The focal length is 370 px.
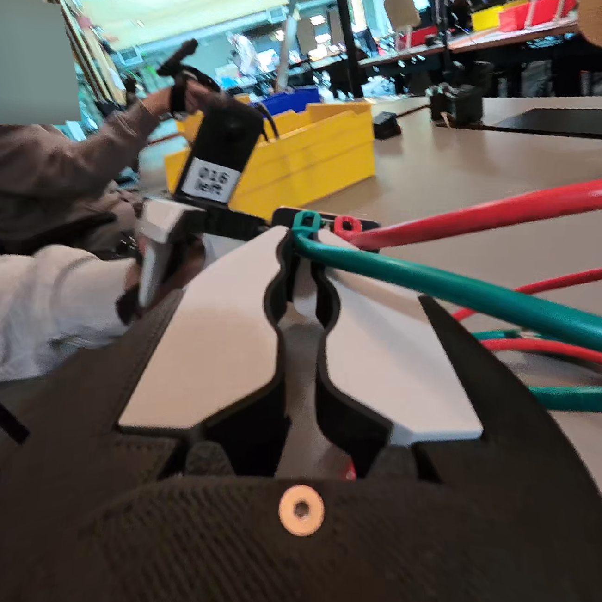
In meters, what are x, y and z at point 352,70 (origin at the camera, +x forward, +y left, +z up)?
(1.539, -0.233, 1.050)

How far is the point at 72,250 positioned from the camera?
1.099 feet

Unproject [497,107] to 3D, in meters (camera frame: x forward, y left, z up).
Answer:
(0.666, -0.379, 0.380)

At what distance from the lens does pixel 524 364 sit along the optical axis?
8.68 inches

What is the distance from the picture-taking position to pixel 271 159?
17.96 inches

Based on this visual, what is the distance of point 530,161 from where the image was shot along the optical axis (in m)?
0.437

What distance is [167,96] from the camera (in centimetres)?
82.5

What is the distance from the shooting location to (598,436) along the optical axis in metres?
0.180

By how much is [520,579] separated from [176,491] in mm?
45

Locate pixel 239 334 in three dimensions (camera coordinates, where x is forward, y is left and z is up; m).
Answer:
(0.085, 0.014, -0.006)

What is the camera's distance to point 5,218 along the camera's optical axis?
84.8 centimetres

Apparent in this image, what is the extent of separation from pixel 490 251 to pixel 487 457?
0.952 feet

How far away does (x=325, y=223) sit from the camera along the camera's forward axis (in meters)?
0.140

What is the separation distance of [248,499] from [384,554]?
0.062 feet

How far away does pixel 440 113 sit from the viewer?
2.266 ft
